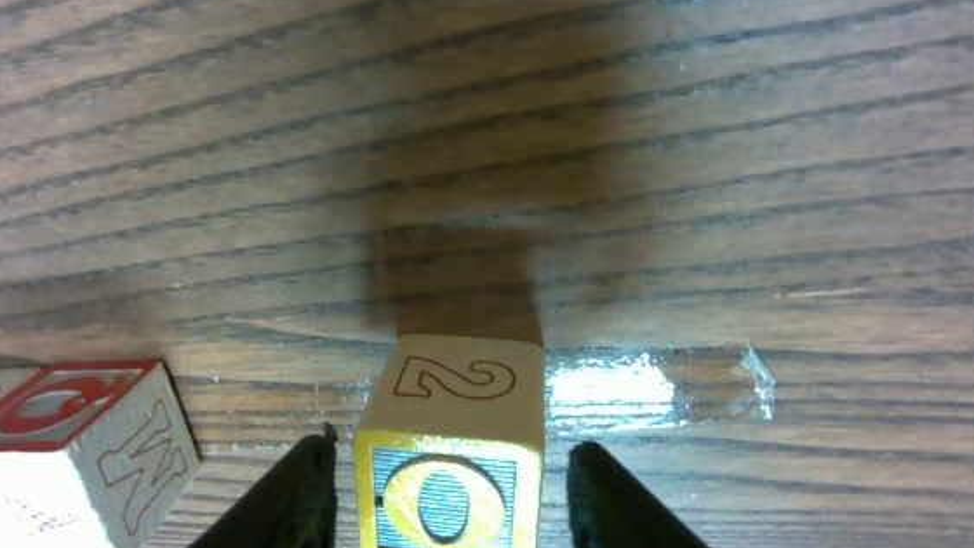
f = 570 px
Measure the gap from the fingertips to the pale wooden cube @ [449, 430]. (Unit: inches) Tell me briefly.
roughly 0.4 inches
